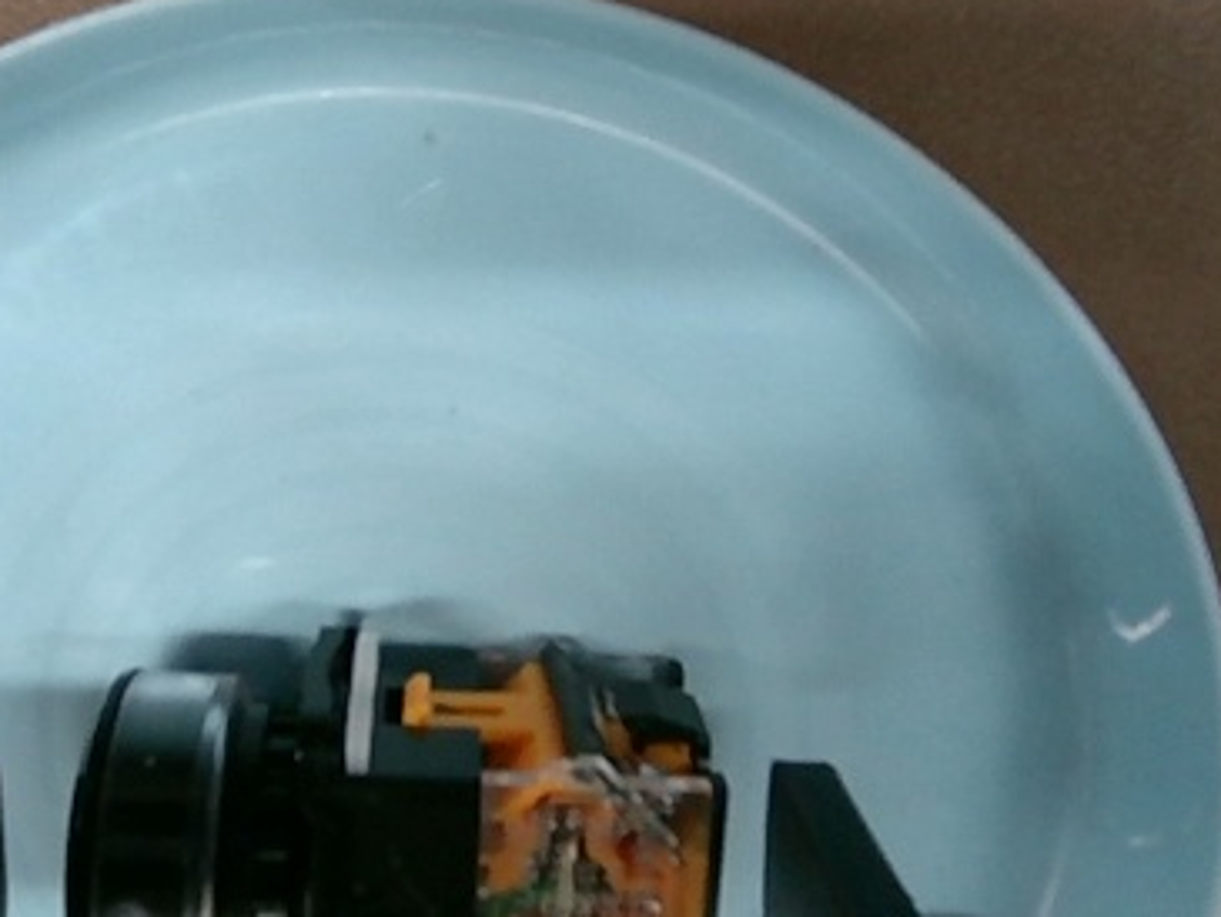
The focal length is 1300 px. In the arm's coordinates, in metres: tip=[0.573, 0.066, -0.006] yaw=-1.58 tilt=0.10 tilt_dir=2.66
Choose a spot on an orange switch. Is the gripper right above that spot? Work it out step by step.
Orange switch: pixel (520, 881)
Where the gripper would land: (384, 832)
Error right in the image: about 0.017 m
Error up in the image: about 0.011 m (as if seen from straight overhead; perspective puts the point's pixel below the landing spot)
Image right, in the arm's axes = (cos(yaw), sin(yaw)) = (cos(-1.58), sin(-1.58)) = (-0.009, -1.000)
Image up, in the arm's axes = (-sin(yaw), cos(yaw)) = (1.000, -0.009)
Move = error right * image right + error up * image up = 0.017 * (-0.009, -1.000) + 0.011 * (1.000, -0.009) = (0.011, -0.017) m
Goal = tip + move = (0.573, 0.066) + (0.011, -0.017) = (0.584, 0.049) m
Distance to move = sqrt(0.011^2 + (-0.017)^2) = 0.02025 m
Lined up (within 0.02 m)? 0.02025 >= 0.02, so no
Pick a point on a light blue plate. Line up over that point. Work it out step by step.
Light blue plate: pixel (389, 266)
Where the gripper would land: (384, 832)
Error right in the image: about 0.003 m
Error up in the image: about 0.073 m
Image right, in the arm's axes = (cos(yaw), sin(yaw)) = (cos(-1.58), sin(-1.58)) = (-0.009, -1.000)
Image up, in the arm's axes = (-sin(yaw), cos(yaw)) = (1.000, -0.009)
Move = error right * image right + error up * image up = 0.003 * (-0.009, -1.000) + 0.073 * (1.000, -0.009) = (0.073, -0.004) m
Goal = tip + move = (0.573, 0.066) + (0.073, -0.004) = (0.646, 0.062) m
Distance to move = sqrt(0.073^2 + (-0.004)^2) = 0.073 m
Lined up before moving (within 0.02 m)? 0.073 >= 0.02, so no
